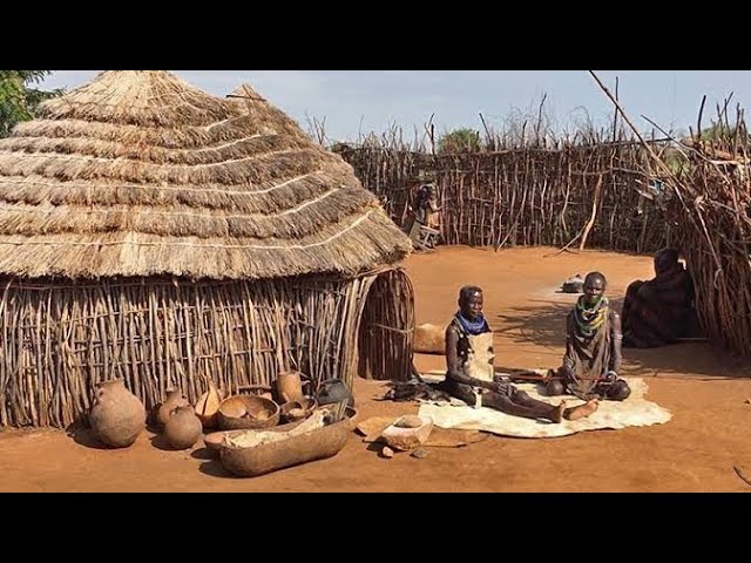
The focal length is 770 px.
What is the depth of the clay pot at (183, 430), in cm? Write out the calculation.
Edges: (182, 405), (182, 450)
True size ≈ 33.8 cm
Size in pixels = 450 - 405 = 45 px
Depth = focal length * true size / size in pixels = 770 * 33.8 / 45 = 578.4 cm
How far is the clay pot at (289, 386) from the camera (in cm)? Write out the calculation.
Edges: (288, 370), (288, 402)
True size ≈ 26.7 cm
Size in pixels = 402 - 370 = 32 px
Depth = focal length * true size / size in pixels = 770 * 26.7 / 32 = 642.5 cm
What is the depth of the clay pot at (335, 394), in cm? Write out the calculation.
Edges: (315, 397), (354, 397)
True size ≈ 32.5 cm
Size in pixels = 354 - 315 = 39 px
Depth = focal length * true size / size in pixels = 770 * 32.5 / 39 = 641.7 cm
